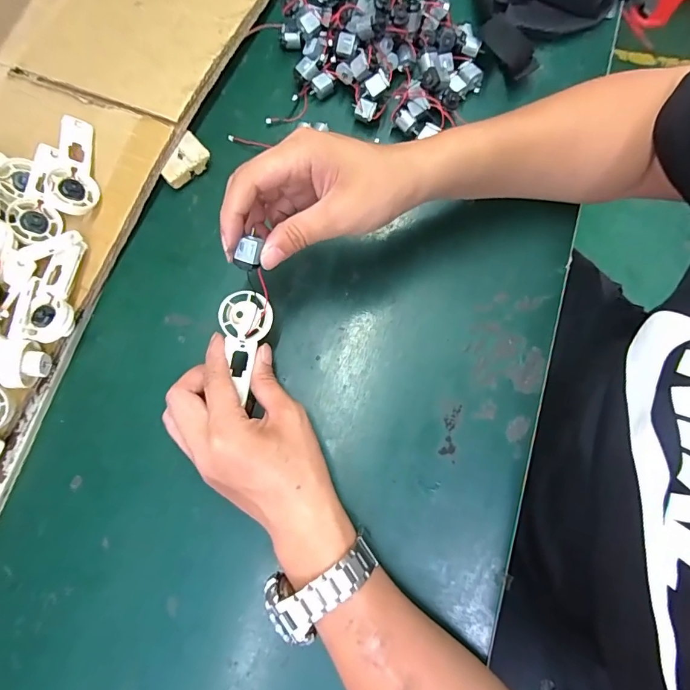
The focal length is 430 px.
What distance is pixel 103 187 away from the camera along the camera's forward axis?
393 millimetres

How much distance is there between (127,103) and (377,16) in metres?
0.244

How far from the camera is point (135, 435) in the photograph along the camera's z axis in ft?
1.182

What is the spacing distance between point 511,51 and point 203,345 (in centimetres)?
38.7

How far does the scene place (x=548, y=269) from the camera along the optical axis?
388 mm

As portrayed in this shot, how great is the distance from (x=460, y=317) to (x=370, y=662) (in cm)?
26.1

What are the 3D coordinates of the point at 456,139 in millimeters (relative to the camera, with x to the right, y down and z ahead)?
(78, -144, 303)

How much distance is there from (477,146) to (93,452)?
383 mm

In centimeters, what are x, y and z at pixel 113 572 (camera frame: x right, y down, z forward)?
(-18.0, 17.7, 33.6)

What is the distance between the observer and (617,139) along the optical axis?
33.3cm

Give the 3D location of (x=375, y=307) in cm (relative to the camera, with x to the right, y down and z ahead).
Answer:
(2.7, -3.3, 38.1)

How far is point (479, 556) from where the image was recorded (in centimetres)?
33.3

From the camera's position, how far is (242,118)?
1.417 feet

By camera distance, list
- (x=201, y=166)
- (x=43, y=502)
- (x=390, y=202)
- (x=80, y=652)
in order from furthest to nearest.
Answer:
(x=201, y=166) > (x=43, y=502) > (x=80, y=652) > (x=390, y=202)

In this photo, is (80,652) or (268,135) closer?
(80,652)

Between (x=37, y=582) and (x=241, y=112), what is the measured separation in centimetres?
45.2

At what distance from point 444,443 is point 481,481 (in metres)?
0.040

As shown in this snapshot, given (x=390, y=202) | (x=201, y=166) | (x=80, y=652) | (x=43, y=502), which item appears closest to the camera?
(x=390, y=202)

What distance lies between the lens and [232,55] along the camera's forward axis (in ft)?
1.423

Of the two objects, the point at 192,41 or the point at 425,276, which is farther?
the point at 192,41

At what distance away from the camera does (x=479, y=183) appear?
0.335 meters

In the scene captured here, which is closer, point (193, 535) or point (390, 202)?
point (390, 202)

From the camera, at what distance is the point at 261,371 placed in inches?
13.13
